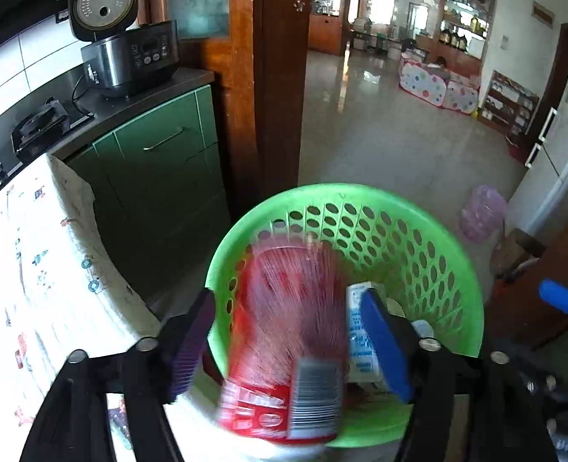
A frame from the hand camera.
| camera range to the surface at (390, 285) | 35 centimetres. |
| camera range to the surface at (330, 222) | 33 centimetres. |
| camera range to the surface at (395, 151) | 182 centimetres. |
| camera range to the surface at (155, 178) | 69 centimetres. |
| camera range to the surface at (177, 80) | 61 centimetres. |
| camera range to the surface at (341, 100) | 243 centimetres. |
